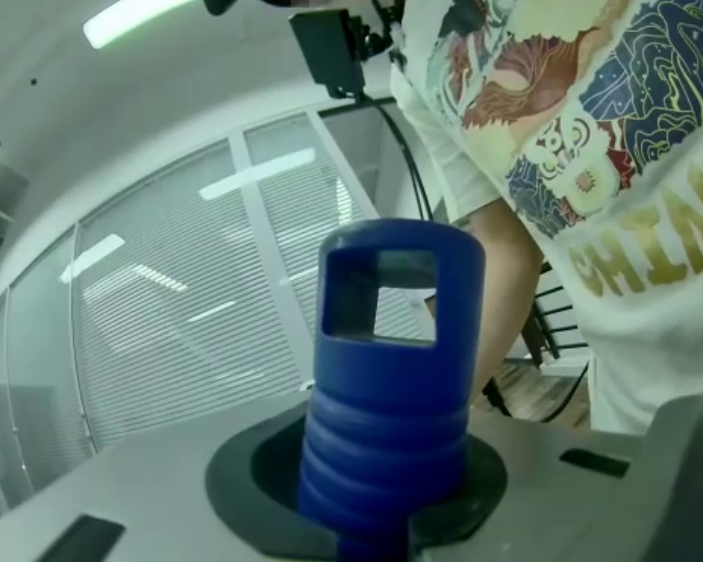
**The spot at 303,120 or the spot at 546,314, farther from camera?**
the spot at 546,314

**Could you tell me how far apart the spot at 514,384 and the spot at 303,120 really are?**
~11.5 feet

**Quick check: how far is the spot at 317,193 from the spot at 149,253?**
~3.2 feet

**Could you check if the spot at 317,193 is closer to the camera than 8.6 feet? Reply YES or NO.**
YES

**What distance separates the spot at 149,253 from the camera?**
~3.2 feet

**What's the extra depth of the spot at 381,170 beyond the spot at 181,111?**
~6.2 feet

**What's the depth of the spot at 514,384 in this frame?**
~8.0 feet

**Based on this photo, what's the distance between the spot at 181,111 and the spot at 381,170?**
~8.5 feet

